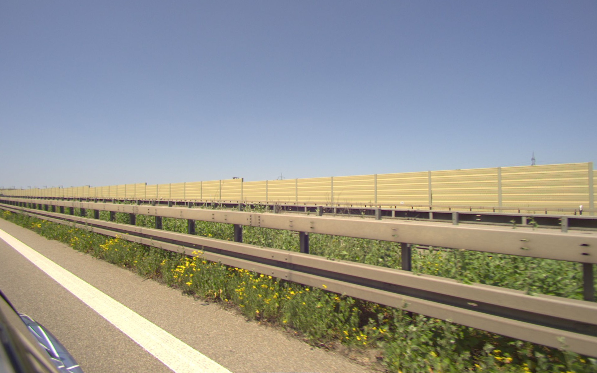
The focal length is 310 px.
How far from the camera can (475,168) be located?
24070 mm

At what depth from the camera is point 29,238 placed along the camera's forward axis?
1003cm

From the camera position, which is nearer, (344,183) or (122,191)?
(344,183)

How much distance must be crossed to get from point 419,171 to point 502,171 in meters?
5.98

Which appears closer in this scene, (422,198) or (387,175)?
(422,198)

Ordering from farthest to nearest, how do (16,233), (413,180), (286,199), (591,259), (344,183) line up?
(286,199), (344,183), (413,180), (16,233), (591,259)

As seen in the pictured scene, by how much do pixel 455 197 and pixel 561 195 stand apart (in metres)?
6.43

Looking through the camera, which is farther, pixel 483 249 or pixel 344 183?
pixel 344 183

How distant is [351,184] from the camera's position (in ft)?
103

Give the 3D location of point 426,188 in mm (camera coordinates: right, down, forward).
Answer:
(11319, 281, 26492)

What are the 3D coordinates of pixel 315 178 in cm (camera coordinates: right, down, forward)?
(235, -78, 3426)

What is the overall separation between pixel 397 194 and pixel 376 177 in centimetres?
265

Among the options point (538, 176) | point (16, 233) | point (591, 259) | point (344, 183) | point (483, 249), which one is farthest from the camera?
point (344, 183)

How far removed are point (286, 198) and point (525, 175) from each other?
2306 centimetres

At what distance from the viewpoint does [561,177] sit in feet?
68.2

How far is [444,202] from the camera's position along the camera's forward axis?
25.5 metres

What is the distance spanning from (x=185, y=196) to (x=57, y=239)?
144ft

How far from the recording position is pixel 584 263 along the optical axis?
218 cm

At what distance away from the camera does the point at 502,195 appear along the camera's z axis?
2288 cm

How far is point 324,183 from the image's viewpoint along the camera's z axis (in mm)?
33553

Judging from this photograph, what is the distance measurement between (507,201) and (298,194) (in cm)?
2007

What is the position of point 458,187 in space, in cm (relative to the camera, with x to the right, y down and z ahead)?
(1316, 18, 2487)

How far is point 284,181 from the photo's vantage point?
37376 millimetres
